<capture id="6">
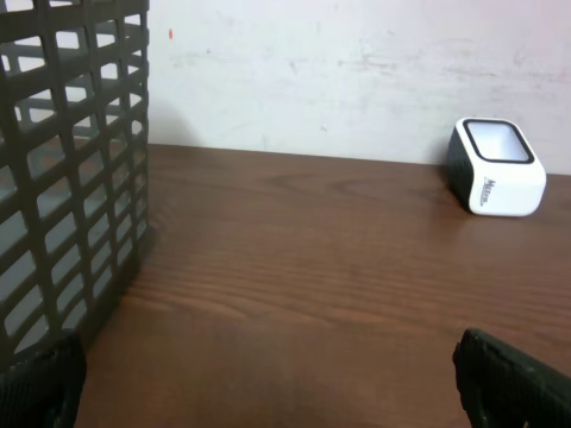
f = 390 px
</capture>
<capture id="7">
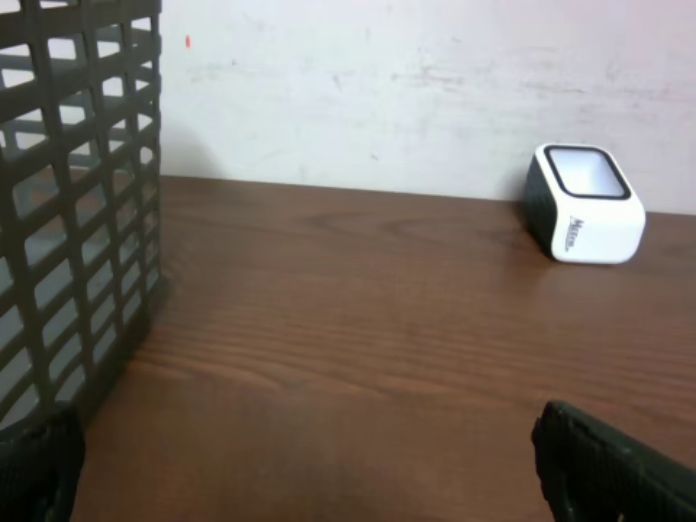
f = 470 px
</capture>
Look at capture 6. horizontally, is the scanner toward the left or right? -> Right
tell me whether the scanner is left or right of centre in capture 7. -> Right
